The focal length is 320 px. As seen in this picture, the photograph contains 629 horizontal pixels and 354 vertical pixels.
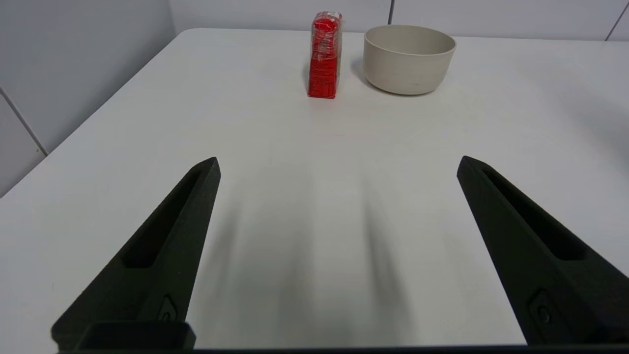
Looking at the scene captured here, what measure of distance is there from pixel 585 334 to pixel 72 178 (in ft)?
1.101

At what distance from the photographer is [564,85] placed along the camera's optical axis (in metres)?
0.436

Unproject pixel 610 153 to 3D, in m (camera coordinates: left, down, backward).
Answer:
(-0.292, -0.028, -0.316)

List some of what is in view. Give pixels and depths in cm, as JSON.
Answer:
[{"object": "milk", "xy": [324, 55], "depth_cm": 35.1}]

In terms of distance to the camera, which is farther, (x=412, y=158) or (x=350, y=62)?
(x=350, y=62)

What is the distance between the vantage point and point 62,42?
0.319 metres

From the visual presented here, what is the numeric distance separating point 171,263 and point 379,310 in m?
0.143

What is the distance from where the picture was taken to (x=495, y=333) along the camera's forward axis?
7.07 inches

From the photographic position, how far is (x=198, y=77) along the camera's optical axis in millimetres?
423

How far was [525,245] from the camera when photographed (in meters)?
0.083

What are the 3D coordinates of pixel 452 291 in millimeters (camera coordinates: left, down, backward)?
(-84, 70, -199)

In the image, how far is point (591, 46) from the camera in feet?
1.845

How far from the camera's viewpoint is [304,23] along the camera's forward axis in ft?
1.927

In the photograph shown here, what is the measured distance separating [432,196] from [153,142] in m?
0.267

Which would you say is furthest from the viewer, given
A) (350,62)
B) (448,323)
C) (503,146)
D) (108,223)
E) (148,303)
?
(350,62)

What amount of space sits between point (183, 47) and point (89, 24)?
6.30 inches

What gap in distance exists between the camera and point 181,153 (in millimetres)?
298

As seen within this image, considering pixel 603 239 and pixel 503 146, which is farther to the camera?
pixel 503 146
